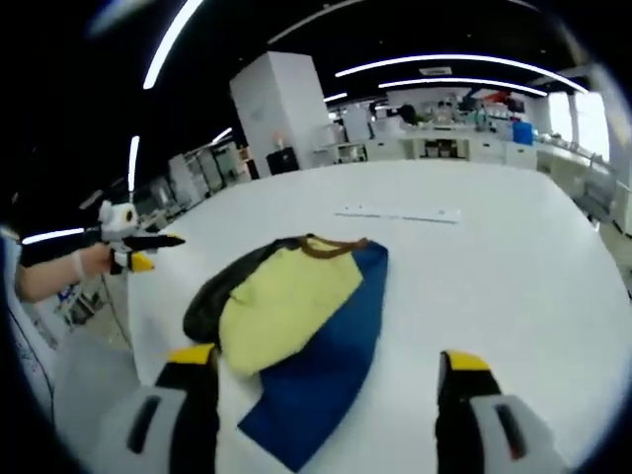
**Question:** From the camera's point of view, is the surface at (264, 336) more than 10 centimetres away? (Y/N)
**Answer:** Y

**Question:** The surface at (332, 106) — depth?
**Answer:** 482.2 centimetres

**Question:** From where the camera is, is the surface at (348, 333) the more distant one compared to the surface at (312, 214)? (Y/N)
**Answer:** N

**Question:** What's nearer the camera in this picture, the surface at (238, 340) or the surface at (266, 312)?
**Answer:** the surface at (238, 340)

